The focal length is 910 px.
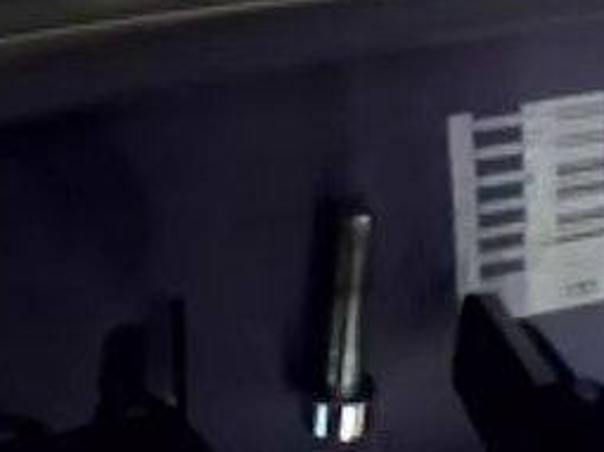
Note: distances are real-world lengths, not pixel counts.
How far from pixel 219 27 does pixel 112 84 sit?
0.081ft

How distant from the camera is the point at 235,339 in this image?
0.192 metres

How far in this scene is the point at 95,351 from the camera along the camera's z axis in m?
0.189

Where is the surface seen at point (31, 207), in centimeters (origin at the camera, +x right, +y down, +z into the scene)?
(-5.2, -0.4, 17.1)

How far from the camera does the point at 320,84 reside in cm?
16.6

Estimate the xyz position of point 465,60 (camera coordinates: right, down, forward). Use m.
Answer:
(0.031, -0.031, 0.167)

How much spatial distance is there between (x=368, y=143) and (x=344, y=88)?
12 mm

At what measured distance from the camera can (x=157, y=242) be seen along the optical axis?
7.01 inches

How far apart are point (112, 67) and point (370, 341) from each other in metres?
0.084

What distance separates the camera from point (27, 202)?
6.72 inches

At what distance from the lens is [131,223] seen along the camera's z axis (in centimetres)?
17.6

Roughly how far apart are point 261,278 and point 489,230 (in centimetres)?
4.8

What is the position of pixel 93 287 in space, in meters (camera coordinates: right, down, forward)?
(-0.042, 0.013, 0.181)

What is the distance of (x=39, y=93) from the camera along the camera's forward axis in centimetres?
14.5

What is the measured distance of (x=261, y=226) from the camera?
17.9cm

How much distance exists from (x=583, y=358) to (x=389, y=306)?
0.169 feet

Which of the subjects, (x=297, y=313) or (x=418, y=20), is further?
(x=297, y=313)

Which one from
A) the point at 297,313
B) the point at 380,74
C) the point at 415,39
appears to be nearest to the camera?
the point at 415,39

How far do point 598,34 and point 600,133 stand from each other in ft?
0.069

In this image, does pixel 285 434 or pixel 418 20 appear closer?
pixel 418 20

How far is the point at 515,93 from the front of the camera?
17.1 cm

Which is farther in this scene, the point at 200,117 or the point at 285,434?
the point at 285,434

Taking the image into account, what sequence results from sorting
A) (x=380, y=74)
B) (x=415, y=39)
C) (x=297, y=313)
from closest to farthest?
(x=415, y=39), (x=380, y=74), (x=297, y=313)
